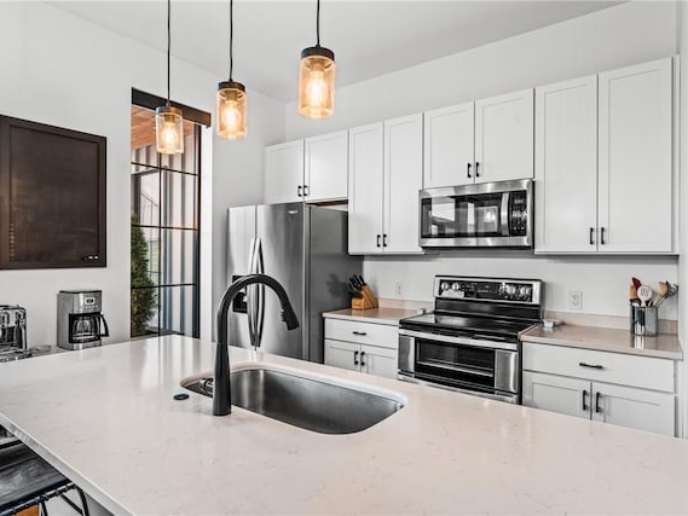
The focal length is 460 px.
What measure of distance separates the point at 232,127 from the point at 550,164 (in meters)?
1.99

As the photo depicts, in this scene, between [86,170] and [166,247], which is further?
[166,247]

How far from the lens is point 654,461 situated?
99 centimetres

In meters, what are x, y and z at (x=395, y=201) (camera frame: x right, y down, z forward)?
(0.38, -0.42, 3.40)

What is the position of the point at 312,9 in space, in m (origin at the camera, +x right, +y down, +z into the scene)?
(-0.19, -1.51, 2.80)

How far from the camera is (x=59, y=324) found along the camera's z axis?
8.93 ft

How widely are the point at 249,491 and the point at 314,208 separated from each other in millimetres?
2645

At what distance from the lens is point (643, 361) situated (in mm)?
2197

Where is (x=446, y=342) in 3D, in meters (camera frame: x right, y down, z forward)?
(0.61, 0.50, 2.76)

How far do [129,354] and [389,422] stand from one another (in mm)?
1292

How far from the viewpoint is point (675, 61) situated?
238 centimetres

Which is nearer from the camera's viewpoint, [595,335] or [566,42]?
[595,335]

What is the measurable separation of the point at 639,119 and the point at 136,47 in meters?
3.20

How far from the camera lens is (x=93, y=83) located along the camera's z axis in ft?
9.70

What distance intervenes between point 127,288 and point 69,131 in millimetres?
1062

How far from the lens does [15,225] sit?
8.37ft

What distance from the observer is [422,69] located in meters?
3.65

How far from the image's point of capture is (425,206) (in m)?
3.22

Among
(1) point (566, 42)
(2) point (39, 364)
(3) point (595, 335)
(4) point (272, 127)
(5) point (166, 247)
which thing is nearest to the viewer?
(2) point (39, 364)

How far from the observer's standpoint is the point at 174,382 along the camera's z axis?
5.17ft

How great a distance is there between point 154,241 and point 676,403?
334 centimetres

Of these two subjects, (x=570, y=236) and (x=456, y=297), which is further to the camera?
(x=456, y=297)

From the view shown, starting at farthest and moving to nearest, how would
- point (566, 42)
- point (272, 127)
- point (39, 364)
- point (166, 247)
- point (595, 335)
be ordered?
point (272, 127) → point (166, 247) → point (566, 42) → point (595, 335) → point (39, 364)
